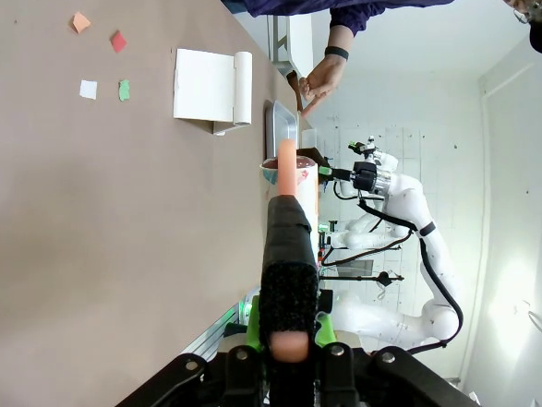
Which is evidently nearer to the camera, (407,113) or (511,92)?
(511,92)

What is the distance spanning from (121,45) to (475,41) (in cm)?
358.5

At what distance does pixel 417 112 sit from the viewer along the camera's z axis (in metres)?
3.872

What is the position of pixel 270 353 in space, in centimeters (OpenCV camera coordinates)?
(0.0, 4.8, 10.0)

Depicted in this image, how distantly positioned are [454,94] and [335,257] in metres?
2.777

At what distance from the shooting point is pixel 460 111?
3.681 meters

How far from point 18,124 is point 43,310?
15.4cm

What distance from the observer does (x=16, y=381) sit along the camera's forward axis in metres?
0.183

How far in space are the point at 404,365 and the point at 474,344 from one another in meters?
4.665

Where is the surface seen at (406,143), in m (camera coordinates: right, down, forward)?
(1.707, -0.754, 3.946)

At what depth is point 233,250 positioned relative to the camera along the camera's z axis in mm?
652

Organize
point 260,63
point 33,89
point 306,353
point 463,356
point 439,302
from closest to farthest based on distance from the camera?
point 306,353
point 33,89
point 260,63
point 439,302
point 463,356

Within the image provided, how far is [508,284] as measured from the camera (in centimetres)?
291.0

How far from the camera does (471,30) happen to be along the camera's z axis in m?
2.530

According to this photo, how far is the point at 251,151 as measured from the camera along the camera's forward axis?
752mm

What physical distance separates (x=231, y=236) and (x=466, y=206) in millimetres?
3958

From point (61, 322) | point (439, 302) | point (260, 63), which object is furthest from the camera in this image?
point (439, 302)

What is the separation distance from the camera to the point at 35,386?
202mm

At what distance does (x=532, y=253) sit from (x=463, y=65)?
2.228 meters

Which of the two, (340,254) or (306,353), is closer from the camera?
(306,353)

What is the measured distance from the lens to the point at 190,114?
0.440 metres

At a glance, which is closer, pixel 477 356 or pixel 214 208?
pixel 214 208

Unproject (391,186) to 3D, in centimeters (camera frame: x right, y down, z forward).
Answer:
(37.5, -5.2, 99.6)
